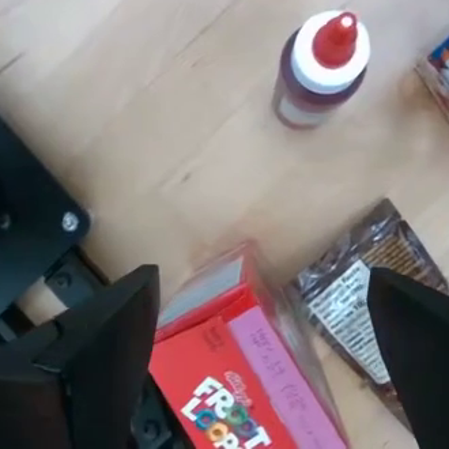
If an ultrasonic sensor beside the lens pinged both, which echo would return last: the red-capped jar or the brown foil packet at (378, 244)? the brown foil packet
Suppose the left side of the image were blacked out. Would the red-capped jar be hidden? no
